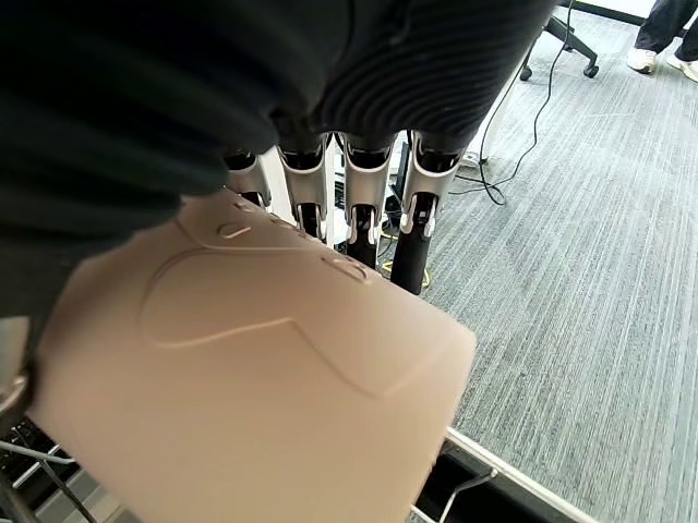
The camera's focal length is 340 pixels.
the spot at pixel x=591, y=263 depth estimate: 79.6 cm
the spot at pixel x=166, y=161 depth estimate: 5.5 cm
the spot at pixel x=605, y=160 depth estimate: 100.7 cm
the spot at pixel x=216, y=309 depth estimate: 7.5 cm
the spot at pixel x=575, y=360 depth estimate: 65.3 cm
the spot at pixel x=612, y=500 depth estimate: 51.9 cm
